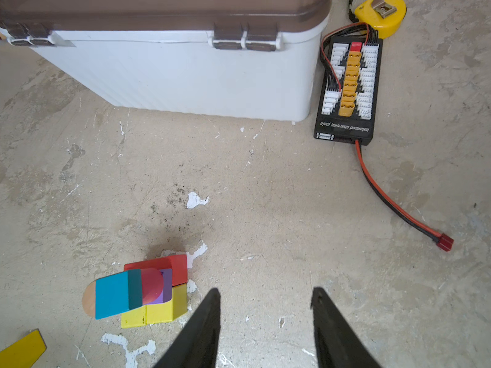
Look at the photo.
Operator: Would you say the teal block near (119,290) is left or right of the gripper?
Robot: Easy: left.
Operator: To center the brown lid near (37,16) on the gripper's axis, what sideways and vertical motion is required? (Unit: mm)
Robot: It's 202 mm left and 129 mm up.
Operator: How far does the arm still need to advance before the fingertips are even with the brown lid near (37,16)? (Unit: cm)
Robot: Close to 17.0 cm.
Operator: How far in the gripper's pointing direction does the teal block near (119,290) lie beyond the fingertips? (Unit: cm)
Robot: Approximately 5.2 cm.
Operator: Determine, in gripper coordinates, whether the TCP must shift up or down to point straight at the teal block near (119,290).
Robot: You'd move down.
